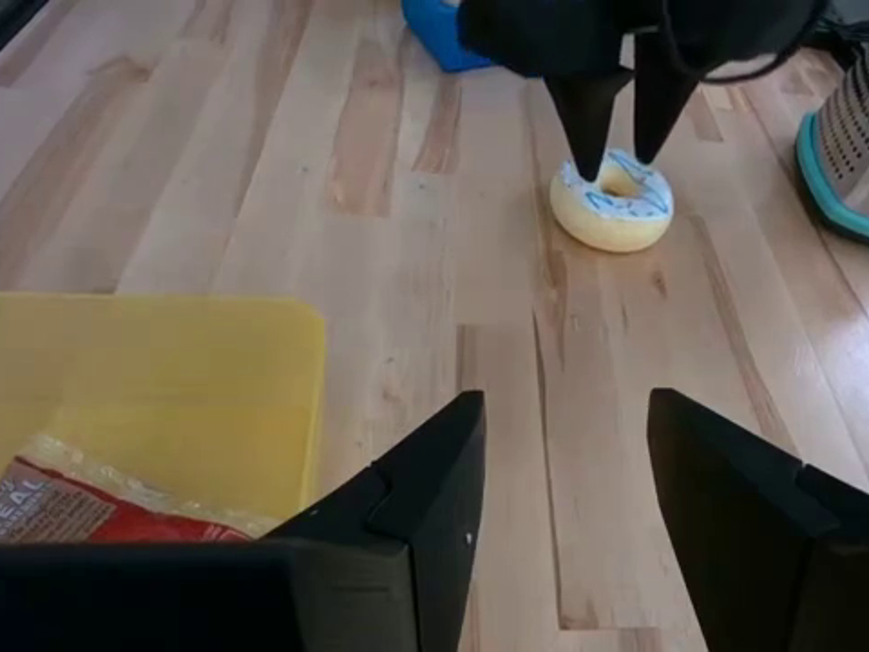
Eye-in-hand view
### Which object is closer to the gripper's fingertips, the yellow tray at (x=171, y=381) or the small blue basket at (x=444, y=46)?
The yellow tray

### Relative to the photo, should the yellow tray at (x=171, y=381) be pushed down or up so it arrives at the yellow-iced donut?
Up

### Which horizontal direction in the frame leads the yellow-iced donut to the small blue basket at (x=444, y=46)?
Left

